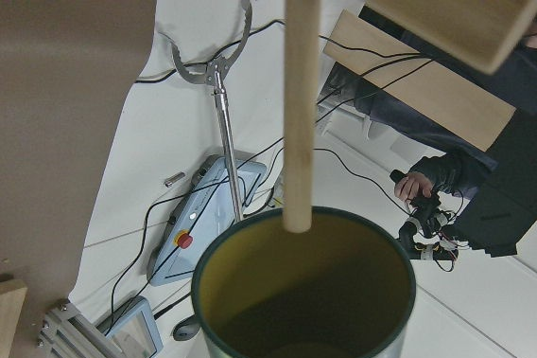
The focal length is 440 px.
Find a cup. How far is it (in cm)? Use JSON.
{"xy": [303, 313], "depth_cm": 20.7}
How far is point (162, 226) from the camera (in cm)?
83.0
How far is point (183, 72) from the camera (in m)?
0.59
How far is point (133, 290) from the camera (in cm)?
88.6
